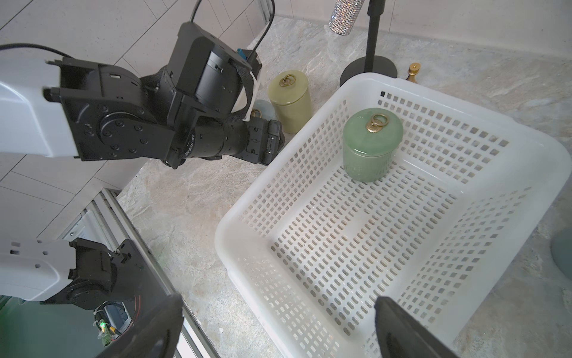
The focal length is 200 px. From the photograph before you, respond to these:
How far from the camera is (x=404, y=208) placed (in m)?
0.32

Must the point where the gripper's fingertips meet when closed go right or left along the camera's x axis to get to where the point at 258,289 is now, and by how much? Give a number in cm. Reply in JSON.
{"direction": "left", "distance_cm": 2.7}

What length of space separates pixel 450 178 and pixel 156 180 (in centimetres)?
63.4

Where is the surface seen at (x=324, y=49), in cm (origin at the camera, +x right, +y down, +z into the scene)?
(12.3, -33.9, 52.7)

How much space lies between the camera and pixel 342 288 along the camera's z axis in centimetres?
30.9

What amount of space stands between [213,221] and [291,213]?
175 mm

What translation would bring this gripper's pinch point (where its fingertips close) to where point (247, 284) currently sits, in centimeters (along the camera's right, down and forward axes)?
(-4.0, 6.7, 16.6)

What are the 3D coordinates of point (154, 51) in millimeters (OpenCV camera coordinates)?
(-333, -341, 540)

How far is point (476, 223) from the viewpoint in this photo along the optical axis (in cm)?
24.8

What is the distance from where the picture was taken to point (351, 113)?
34.4 centimetres

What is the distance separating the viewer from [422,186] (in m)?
0.33

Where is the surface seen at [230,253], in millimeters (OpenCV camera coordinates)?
(-66, 85, 278)

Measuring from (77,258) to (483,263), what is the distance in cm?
54.2

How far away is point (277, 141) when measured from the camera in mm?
321

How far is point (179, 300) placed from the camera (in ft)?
0.29

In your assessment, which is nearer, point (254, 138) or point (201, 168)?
point (254, 138)

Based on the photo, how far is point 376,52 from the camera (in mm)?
469

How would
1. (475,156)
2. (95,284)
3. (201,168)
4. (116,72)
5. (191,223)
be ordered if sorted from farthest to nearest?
(201,168) > (191,223) > (95,284) > (475,156) > (116,72)

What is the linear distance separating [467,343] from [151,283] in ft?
1.70

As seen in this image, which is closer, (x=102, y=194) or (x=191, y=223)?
(x=191, y=223)

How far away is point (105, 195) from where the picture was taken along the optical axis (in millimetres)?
570

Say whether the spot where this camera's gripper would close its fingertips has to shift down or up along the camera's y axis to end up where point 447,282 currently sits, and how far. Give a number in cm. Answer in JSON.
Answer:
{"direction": "down", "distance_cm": 4.7}

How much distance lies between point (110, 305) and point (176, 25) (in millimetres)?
656

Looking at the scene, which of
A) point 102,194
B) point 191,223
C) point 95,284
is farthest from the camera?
point 102,194

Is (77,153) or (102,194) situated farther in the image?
(102,194)

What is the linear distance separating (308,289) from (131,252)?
0.40 metres

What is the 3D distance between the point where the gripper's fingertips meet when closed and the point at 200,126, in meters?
0.19
